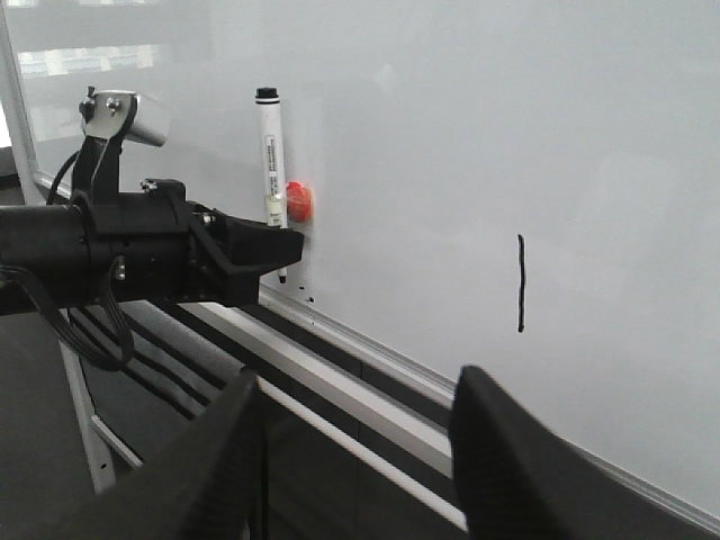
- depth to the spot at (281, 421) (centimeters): 52.7
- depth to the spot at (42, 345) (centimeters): 99.8
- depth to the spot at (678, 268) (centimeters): 24.1
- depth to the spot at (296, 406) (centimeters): 49.3
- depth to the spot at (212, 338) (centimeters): 56.2
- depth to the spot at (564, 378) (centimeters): 29.3
